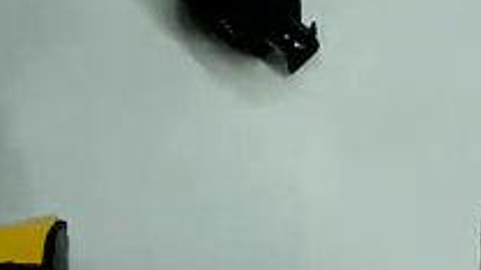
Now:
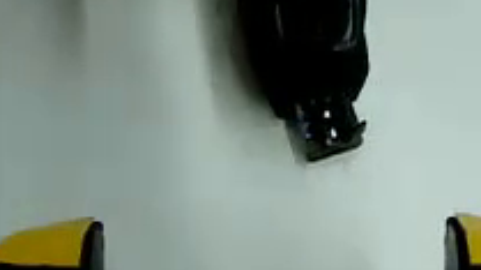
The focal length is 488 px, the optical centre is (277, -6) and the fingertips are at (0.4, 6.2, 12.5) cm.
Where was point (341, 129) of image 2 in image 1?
[302, 39]
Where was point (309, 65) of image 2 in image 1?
[263, 7]
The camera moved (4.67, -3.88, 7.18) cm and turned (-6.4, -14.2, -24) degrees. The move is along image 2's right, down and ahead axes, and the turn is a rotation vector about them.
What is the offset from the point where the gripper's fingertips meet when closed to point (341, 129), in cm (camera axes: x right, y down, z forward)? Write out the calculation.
In image 1: (302, 39)
Lens distortion: small
Without the rotation = (302, 39) rotated by (6.4, 14.2, 24) degrees = (413, 19)
Disparity in y = 19 - 129 = -110 px
Pixels from centre = 19 - (-6) = 25 px
Depth = (focal length · move down - pixels from centre · move ahead) / disparity = (488 · (-3.88) - 25 · 7.18) / (-110) = (-1893.44 - 179.5) / (-110) = -2072.94 / (-110) = 18.8 cm
Right of the camera ≈ 2.6 cm
Down from the camera ≈ 5.3 cm
Offset = (right, down, depth) - fingertips = (2.6, 5.3, 18.8) - (0.4, 6.2, 12.5) = (2.2, -0.9, 6.3) cm
If I closed now, would that point be between the fingertips? no
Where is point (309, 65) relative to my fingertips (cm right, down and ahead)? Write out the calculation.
In image 1: (263, 7)
Lens distortion: small
Without the rotation = (263, 7) rotated by (6.4, 14.2, 24) degrees = (390, -28)
Disparity in y = -28 - 65 = -93 px
Pixels from centre = -28 - (-6) = -22 px
Depth = (focal length · move down - pixels from centre · move ahead) / disparity = (488 · (-3.88) - (-22) · 7.18) / (-93) = (-1893.44 - (-157.96)) / (-93) = -1735.48 / (-93) = 18.7 cm
Right of the camera = (x - centre x) · depth / focal length = (309 - 277) · 18.7 / 488 = 1.2 cm
Down from the camera = (y - centre y) · depth / focal length = (65 - (-6)) · 18.7 / 488 = 2.7 cm
Offset = (right, down, depth) - fingertips = (1.2, 2.7, 18.7) - (0.4, 6.2, 12.5) = (0.8, -3.5, 6.2) cm
If I closed now, would that point be between the fingertips? no
